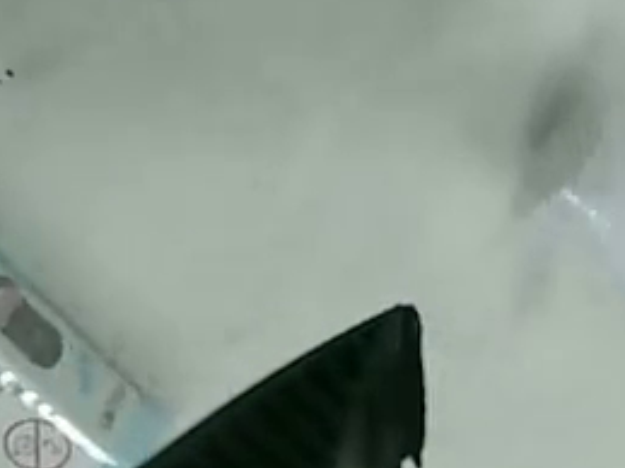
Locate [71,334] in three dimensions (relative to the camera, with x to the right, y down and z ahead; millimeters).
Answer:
(-40, 17, 197)

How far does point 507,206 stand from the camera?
0.19 metres

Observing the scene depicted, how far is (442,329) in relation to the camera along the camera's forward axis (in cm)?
19.9

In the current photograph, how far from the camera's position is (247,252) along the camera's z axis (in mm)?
195

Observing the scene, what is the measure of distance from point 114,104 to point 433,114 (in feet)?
0.17

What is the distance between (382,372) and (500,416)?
0.09 meters

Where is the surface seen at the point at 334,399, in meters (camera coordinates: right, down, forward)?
(0.002, 0.017, 0.117)

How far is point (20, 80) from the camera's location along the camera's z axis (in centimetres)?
18.3

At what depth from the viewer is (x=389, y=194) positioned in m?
0.19

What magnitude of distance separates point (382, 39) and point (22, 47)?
0.186ft

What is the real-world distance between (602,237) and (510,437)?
0.181ft

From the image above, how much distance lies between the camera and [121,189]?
191 millimetres

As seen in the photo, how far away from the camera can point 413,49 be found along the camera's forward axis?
0.18 metres

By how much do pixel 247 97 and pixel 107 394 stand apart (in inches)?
2.25

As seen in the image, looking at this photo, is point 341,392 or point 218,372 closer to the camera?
point 341,392

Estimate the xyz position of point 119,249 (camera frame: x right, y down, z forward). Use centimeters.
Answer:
(-3.3, 0.2, 19.5)

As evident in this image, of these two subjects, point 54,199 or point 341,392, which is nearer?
point 341,392

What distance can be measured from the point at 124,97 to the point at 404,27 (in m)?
0.05

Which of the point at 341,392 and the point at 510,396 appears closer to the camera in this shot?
the point at 341,392

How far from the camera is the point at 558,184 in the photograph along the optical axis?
0.573 ft

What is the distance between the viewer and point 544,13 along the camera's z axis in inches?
6.81
